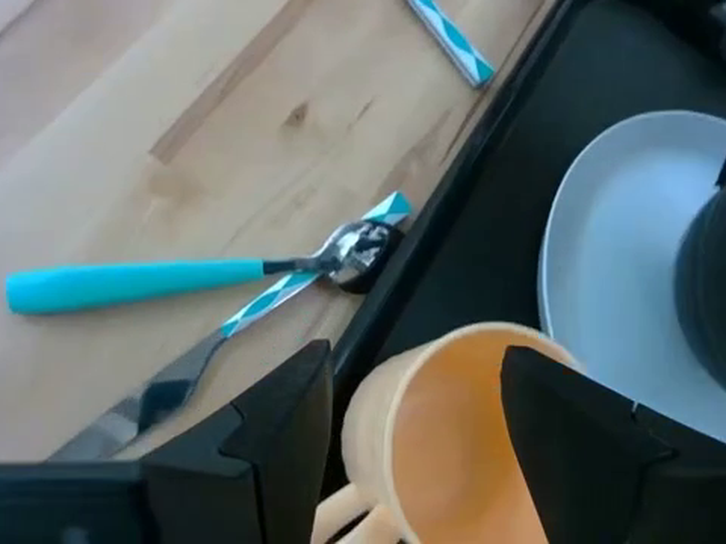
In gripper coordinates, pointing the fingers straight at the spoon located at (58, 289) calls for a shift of 15.0 cm left and 2.3 cm down.
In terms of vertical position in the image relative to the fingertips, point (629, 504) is further down.
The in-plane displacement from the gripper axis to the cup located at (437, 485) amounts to 2.1 cm right and 12.0 cm down.
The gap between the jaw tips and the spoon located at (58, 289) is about 18.4 cm.
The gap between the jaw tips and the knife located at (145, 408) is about 16.5 cm.
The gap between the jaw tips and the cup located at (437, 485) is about 15.2 cm.
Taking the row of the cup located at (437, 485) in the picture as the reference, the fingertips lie above it.
